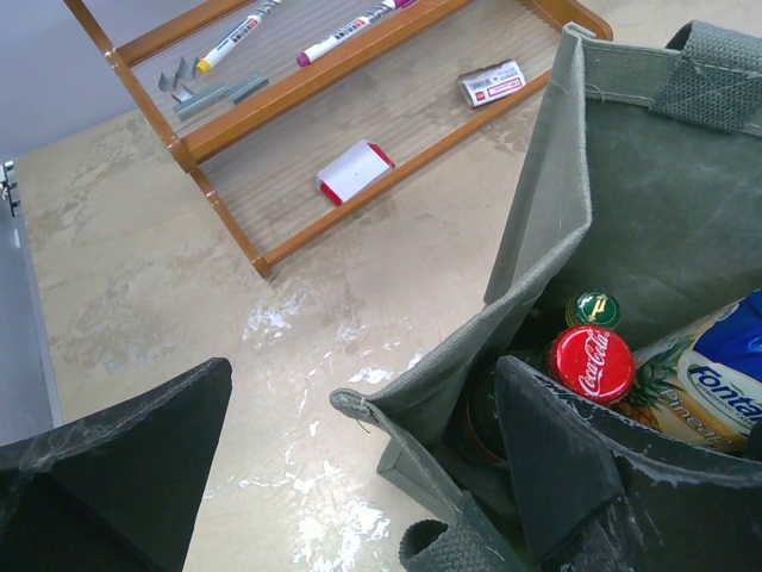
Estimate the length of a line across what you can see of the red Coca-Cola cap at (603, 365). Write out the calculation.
Actual span ≈ 2.7 cm
Edges: (552, 345), (632, 377)
Span in the image = sqrt((632 - 552)^2 + (377 - 345)^2) = 86 px
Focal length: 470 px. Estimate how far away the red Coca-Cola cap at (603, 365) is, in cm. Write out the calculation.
Distance = focal length * actual span / span in the image = 470 * 2.7 / 86 = 14.8 cm
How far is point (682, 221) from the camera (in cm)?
25.7
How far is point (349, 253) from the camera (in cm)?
48.9
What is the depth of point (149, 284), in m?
0.491
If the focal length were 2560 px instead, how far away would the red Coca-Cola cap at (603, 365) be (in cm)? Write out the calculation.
Distance = focal length * actual span / span in the image = 2560 * 2.7 / 86 = 80.4 cm
